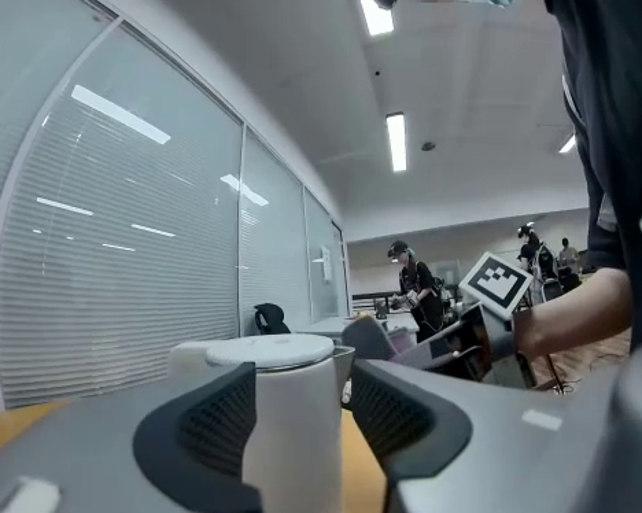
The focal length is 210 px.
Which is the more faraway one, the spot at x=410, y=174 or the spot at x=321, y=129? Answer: Farther: the spot at x=410, y=174
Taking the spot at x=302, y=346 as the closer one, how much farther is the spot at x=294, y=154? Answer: That's about 7.2 feet.
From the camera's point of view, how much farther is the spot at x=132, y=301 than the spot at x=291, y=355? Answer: My estimate is 1.4 feet.
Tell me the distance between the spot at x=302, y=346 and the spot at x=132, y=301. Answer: 2.6 feet or so.
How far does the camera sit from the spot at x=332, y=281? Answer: 10.0 feet, roughly.
